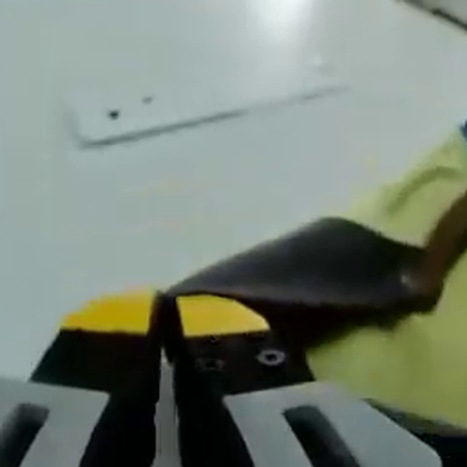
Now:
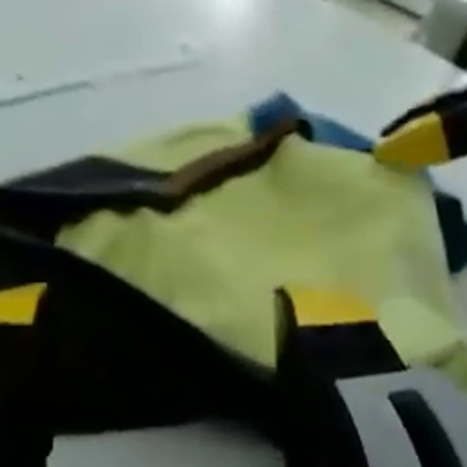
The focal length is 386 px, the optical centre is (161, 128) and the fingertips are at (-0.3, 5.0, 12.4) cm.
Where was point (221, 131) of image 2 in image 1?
[443, 173]
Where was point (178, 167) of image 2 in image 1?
[425, 238]
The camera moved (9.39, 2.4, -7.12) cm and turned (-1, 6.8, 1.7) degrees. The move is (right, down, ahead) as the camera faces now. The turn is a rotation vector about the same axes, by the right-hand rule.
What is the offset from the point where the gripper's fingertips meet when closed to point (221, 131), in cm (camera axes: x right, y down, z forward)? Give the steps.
In image 1: (443, 173)
Lens distortion: too large to triangulate
Estimated depth ≈ 30.0 cm
Right of the camera = (x − centre x) × depth ÷ focal length = (221 − 161) × 30.0 ÷ 386 = 4.7 cm
Down from the camera = (y − centre y) × depth ÷ focal length = (131 − 128) × 30.0 ÷ 386 = 0.2 cm
From the fingertips = (right, down, depth) − fingertips = (4.7, 0.2, 30.0) − (-0.3, 5.0, 12.4) = (5.0, -4.8, 17.6) cm
Between the fingers? no
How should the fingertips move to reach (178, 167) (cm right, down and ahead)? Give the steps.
In image 1: (425, 238)
Lens distortion: too large to triangulate
Estimated depth ≈ 26.1 cm
Right of the camera = (x − centre x) × depth ÷ focal length = (178 − 161) × 26.1 ÷ 386 = 1.1 cm
Down from the camera = (y − centre y) × depth ÷ focal length = (167 − 128) × 26.1 ÷ 386 = 2.6 cm
From the fingertips = (right, down, depth) − fingertips = (1.1, 2.6, 26.1) − (-0.3, 5.0, 12.4) = (1.4, -2.4, 13.7) cm
Between the fingers? no
